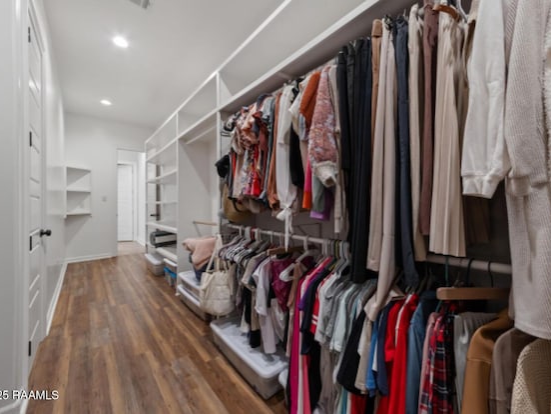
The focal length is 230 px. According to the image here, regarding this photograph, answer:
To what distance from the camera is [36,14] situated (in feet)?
5.76

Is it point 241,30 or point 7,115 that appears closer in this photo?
point 7,115

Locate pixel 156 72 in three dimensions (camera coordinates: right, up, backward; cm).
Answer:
(-152, 174, -311)

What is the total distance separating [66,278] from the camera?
3668 mm

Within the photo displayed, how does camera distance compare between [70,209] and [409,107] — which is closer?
[409,107]

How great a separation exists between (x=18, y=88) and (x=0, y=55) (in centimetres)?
15

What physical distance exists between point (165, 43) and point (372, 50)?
2.52m

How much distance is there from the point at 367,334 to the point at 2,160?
1871 mm

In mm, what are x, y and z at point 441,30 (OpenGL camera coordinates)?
(508, 535, -663)

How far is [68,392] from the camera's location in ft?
4.95

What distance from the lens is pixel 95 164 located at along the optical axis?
4.80 m

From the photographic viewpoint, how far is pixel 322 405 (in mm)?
1149

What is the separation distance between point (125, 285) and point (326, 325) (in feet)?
11.0

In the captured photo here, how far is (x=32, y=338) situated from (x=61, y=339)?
0.52 m

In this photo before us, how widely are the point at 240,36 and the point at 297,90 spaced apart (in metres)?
1.64

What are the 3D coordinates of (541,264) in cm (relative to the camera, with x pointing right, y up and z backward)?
(58, -13, -46)

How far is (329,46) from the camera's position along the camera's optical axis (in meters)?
1.20

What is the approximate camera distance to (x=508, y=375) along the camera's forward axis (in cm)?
54

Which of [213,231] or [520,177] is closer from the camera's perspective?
[520,177]

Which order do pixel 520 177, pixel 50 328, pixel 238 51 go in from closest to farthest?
pixel 520 177 < pixel 238 51 < pixel 50 328

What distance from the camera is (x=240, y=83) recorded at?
2.25m

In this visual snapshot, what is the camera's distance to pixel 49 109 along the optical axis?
2.39 meters

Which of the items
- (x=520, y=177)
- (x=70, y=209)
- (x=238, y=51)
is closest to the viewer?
(x=520, y=177)
